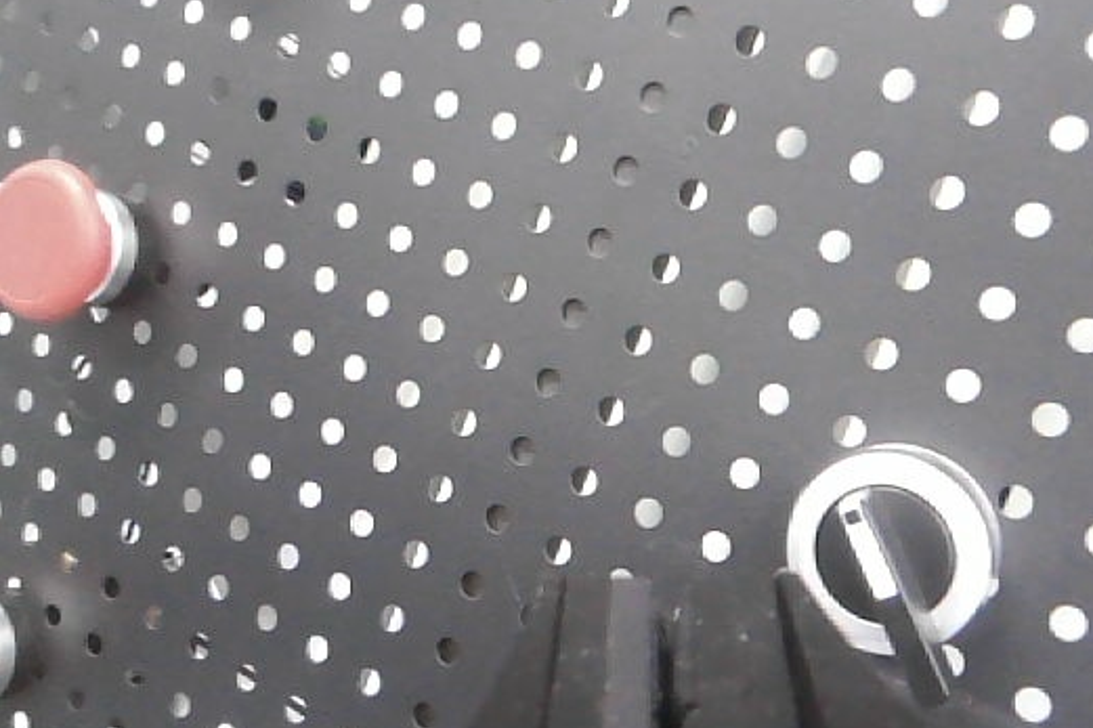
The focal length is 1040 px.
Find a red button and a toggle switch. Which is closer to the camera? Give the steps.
Red button: at (55, 240), depth ≈ 26.3 cm
Toggle switch: at (894, 552), depth ≈ 19.5 cm
Compare the depths: 19.5 < 26.3
Answer: toggle switch
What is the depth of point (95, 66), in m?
0.29
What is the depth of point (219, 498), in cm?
26.6
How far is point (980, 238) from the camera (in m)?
0.20
